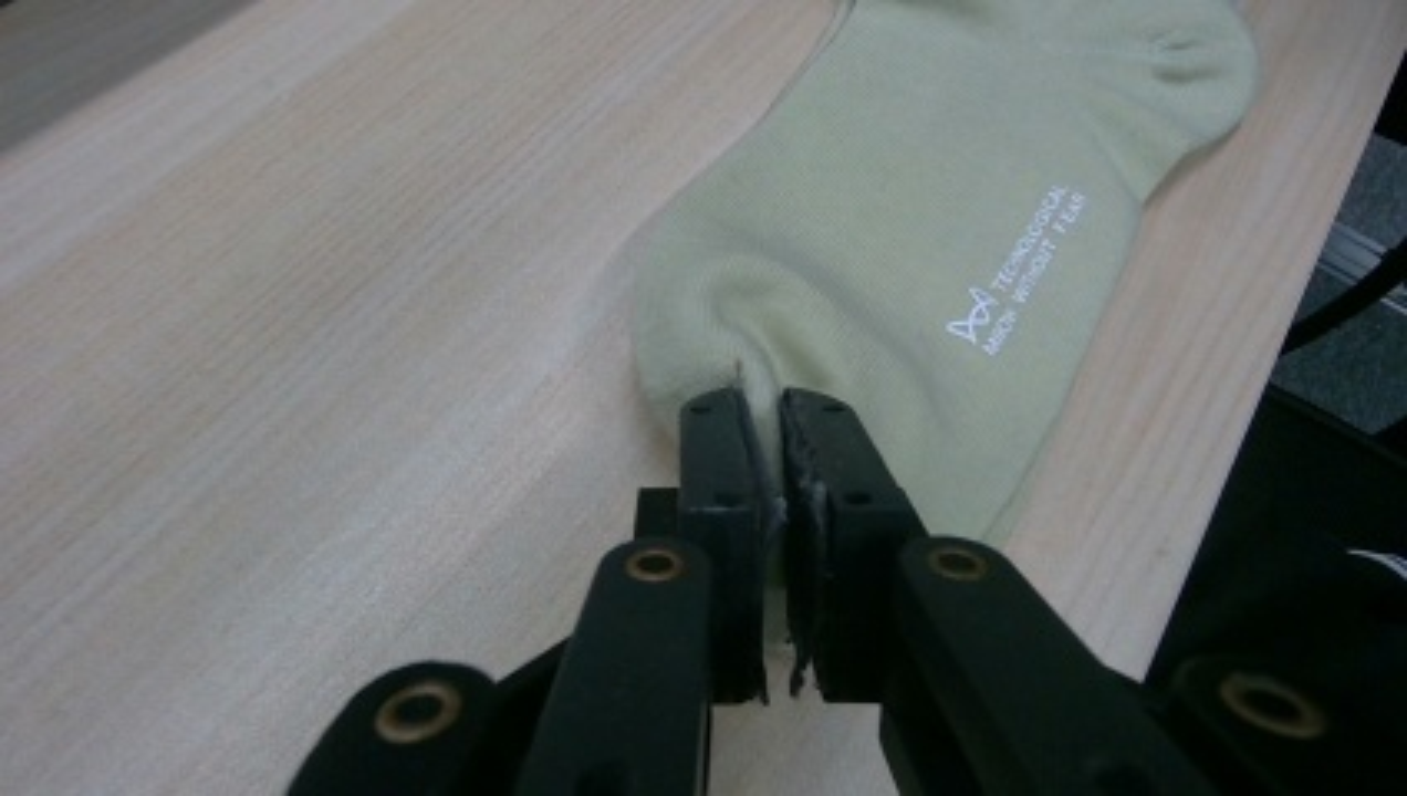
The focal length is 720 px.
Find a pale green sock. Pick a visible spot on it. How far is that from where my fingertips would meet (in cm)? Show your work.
Where the fingertips would meet: pixel (765, 446), depth ≈ 11.4 cm
Pale green sock: pixel (881, 263), depth ≈ 14.5 cm
Ahead = object depth − fingertip depth = 14.5 − 11.4 = 3.1 cm
Right of the fingertips ≈ 2.6 cm
Down from the fingertips ≈ -3.5 cm
Straight-line distance = √(ahead² + right² + down²) = √(3.1² + 2.6² + (-3.5)²) = 5.3 cm
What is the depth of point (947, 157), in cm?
15.9
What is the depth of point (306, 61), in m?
0.148
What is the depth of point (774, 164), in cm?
15.2
